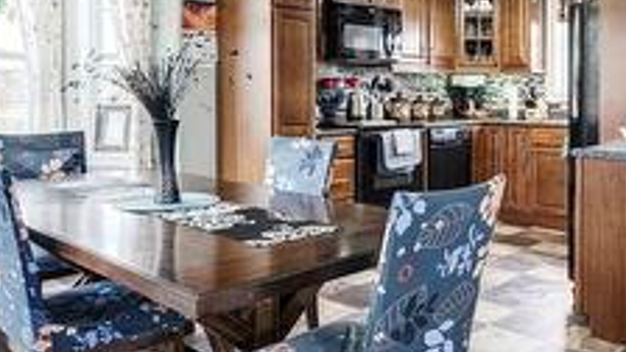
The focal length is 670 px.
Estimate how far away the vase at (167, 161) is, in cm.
247.1
